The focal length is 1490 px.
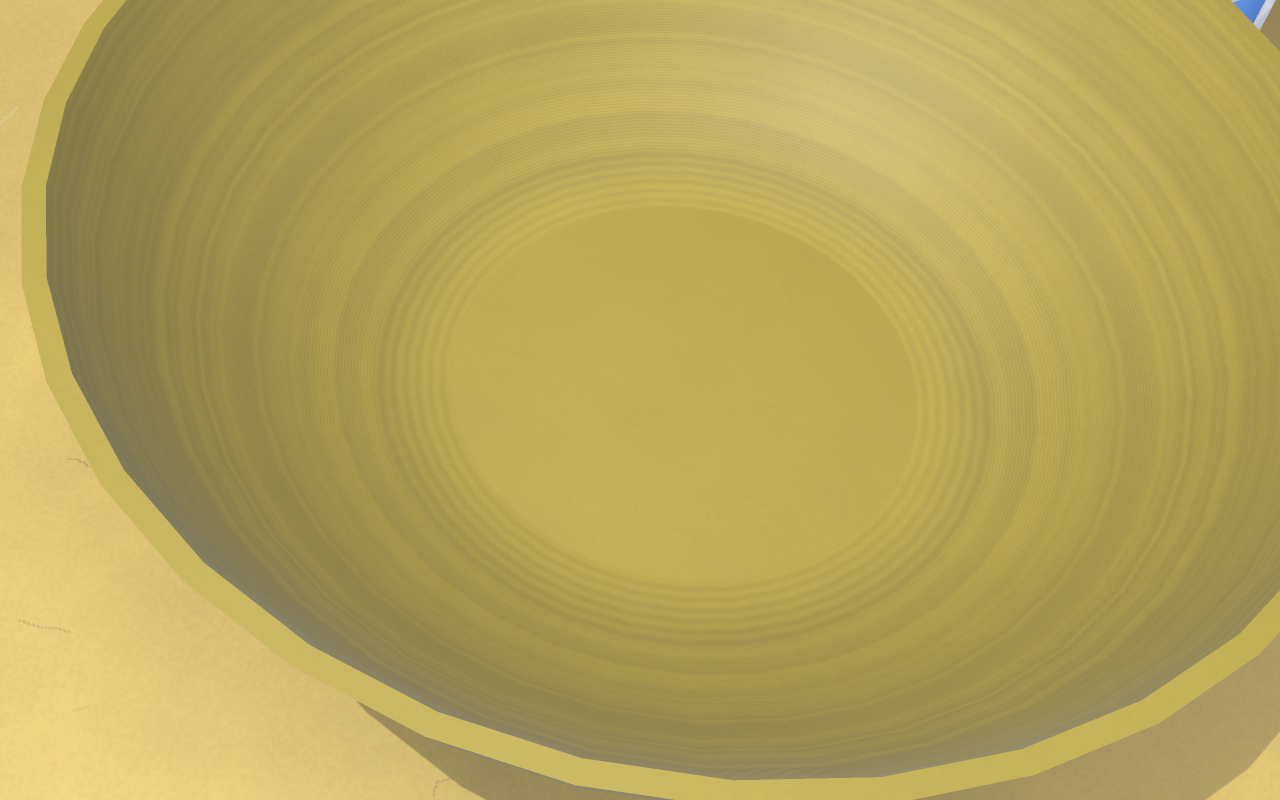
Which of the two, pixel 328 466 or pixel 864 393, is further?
pixel 864 393

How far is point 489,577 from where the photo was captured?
221 mm

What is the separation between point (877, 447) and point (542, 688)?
2.99 inches

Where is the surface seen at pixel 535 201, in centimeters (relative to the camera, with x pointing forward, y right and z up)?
(26.8, -1.9, 3.6)

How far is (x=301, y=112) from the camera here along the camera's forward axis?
248mm

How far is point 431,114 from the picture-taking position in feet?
0.865

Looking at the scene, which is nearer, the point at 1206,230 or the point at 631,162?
the point at 1206,230

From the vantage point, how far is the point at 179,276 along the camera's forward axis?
219mm

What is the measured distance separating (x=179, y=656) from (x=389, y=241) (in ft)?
0.258

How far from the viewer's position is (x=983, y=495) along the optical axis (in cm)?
23.7

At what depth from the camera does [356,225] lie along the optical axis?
251 millimetres

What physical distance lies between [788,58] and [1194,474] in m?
0.110

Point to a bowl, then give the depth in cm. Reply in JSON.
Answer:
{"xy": [689, 365], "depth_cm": 25.1}

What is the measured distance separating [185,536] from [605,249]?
114mm

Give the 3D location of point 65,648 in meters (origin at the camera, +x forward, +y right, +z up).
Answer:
(0.215, -0.083, -0.036)

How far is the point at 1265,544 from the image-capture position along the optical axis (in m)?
0.191

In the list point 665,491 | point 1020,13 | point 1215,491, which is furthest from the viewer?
point 1020,13

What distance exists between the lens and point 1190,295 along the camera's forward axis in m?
0.236
